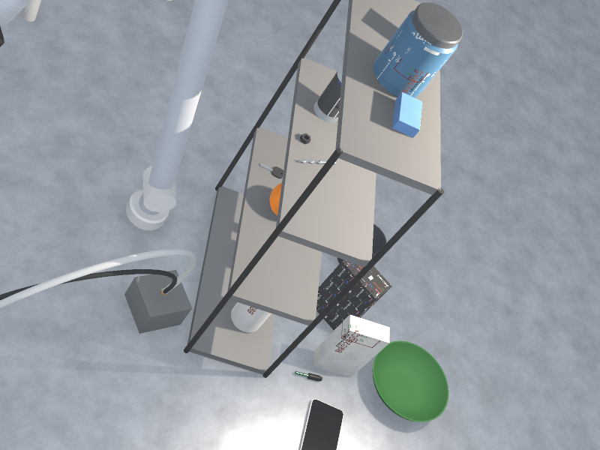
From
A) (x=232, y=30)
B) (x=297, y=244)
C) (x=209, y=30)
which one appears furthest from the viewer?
(x=232, y=30)

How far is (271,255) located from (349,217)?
221 millimetres

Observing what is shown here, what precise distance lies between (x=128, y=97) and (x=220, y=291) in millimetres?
517

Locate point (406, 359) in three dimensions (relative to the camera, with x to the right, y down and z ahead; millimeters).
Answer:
(228, 289, 1982)

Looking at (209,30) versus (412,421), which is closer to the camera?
(209,30)

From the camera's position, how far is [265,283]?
65.32 inches

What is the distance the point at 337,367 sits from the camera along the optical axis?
1884mm

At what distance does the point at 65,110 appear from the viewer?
1.97 m

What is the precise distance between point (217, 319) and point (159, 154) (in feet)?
1.14

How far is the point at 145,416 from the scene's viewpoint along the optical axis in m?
1.67

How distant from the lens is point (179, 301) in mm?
1746

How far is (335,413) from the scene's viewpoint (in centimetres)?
183.7

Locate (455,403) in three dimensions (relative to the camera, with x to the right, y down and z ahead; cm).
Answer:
(33.6, 38.6, 199.5)

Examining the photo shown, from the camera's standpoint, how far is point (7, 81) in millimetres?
1946

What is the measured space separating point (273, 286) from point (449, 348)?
58.7 cm

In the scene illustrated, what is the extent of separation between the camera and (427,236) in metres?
2.24

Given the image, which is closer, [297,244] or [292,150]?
[292,150]
